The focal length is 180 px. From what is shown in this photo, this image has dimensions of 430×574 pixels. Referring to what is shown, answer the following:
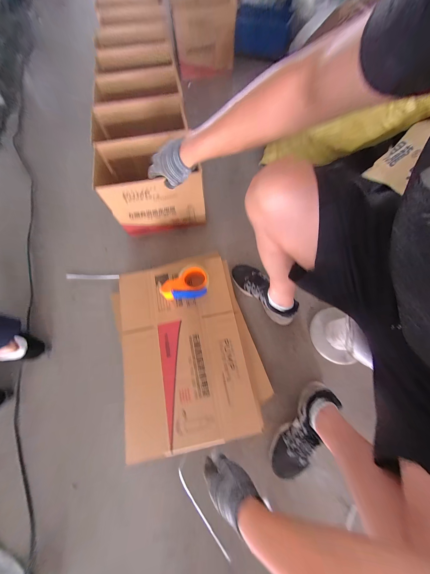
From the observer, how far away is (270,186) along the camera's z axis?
31.7 centimetres

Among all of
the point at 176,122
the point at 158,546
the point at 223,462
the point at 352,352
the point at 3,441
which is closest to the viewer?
the point at 223,462

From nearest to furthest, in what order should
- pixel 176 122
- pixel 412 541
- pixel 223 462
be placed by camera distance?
pixel 412 541, pixel 223 462, pixel 176 122

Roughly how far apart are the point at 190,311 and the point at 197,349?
125 millimetres

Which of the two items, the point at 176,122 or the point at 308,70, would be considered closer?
the point at 308,70

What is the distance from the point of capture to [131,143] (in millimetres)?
666

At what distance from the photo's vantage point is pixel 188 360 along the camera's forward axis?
57.0cm

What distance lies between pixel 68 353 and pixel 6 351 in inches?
6.45

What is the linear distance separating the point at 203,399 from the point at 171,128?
3.839 feet

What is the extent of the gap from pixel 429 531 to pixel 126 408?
1.810 feet

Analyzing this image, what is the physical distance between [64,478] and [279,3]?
9.519 ft

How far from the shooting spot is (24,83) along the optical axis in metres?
1.34

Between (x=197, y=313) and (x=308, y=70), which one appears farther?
(x=197, y=313)

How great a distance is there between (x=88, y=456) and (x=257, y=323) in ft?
2.35

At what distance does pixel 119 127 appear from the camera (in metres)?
0.77

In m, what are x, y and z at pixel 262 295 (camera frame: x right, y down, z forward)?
(0.170, 0.029, 0.646)

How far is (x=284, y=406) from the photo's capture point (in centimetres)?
63.4

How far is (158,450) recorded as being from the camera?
1.587ft

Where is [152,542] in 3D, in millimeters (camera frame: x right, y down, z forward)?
(-183, 746, 531)

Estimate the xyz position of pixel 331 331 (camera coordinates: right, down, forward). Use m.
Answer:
(0.410, 0.157, 0.640)

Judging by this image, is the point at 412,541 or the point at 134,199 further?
the point at 134,199

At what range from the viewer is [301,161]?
11.49 inches

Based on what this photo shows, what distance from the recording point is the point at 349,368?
2.184 ft
